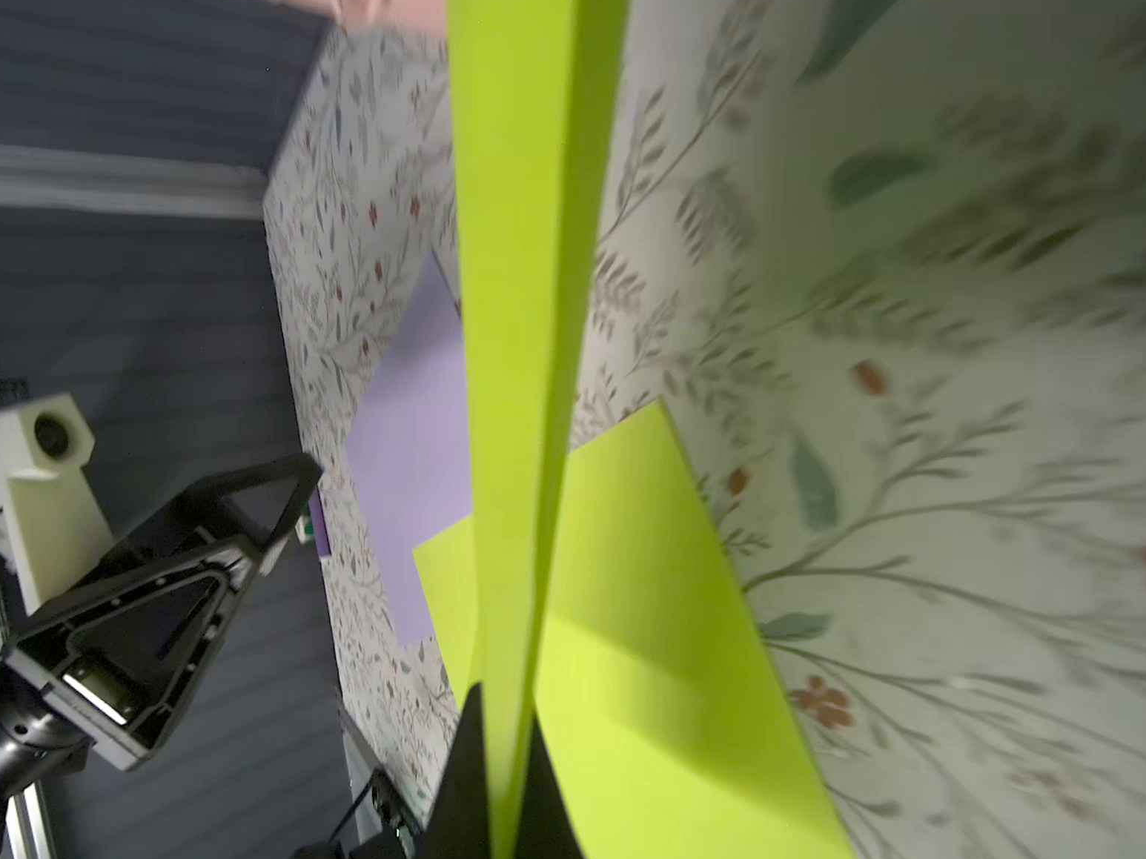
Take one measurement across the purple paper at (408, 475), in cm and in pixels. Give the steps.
Physical size ≈ 26.2 cm
Edge pixels: (401, 321), (417, 641)
Apparent size = √((417 - 401)² + (641 - 321)²) = 320 px
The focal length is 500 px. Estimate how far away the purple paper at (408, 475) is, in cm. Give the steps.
Distance from the camera = focal length · physical size / apparent size = 500 · 26.2 / 320 = 40.9 cm
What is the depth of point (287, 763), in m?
0.771
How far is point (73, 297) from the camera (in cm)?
62.4
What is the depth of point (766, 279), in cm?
15.2
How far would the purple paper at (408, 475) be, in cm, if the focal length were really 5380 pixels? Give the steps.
Distance from the camera = focal length · physical size / apparent size = 5380 · 26.2 / 320 = 440.5 cm
